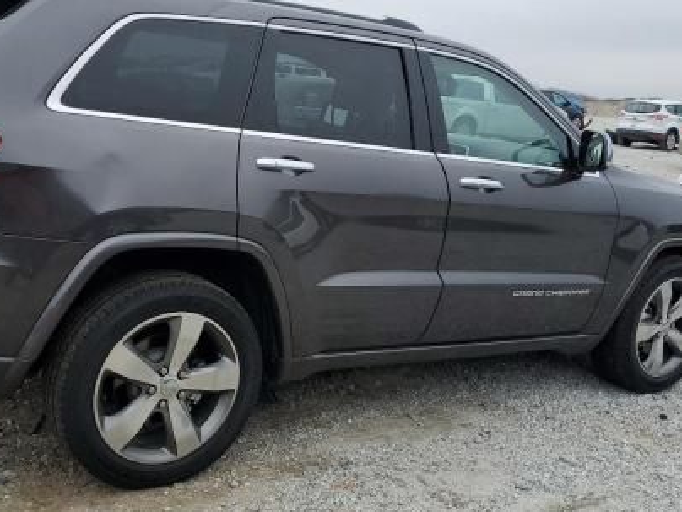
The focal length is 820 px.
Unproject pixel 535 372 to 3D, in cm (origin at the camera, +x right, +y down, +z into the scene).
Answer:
(112, 68, 487)

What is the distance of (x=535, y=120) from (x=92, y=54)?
2220 millimetres

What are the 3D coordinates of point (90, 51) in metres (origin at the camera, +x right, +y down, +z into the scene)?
(-0.86, -0.70, 2.76)

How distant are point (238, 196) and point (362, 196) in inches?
22.2

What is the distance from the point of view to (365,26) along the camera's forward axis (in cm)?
355

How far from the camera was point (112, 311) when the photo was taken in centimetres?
277

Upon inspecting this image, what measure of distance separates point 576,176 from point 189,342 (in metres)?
2.17

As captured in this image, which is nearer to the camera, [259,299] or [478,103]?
[259,299]

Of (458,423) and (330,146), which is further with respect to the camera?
(458,423)

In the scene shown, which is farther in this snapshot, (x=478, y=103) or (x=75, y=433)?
(x=478, y=103)

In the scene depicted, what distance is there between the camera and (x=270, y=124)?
10.2 feet

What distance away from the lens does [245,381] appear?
3153mm

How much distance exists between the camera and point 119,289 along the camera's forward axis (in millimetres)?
2828

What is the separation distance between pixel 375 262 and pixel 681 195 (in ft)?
7.06

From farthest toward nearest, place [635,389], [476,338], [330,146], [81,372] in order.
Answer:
[635,389] → [476,338] → [330,146] → [81,372]

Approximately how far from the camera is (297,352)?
10.9 ft

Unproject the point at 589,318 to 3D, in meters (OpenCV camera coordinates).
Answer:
(1.28, 0.32, 4.36)

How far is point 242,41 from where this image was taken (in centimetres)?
311

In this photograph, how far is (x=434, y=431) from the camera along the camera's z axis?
12.8 feet

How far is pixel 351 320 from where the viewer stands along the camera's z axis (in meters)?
3.42

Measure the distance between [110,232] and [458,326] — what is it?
177cm

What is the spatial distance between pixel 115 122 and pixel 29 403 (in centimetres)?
153

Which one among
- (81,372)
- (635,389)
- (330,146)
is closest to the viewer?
(81,372)
